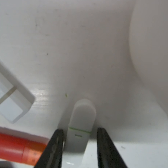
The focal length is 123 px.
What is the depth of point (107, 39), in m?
0.073
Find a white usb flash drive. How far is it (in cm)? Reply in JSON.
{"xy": [82, 118], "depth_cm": 8.4}
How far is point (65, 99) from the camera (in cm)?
8.4
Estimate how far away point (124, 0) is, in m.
0.066
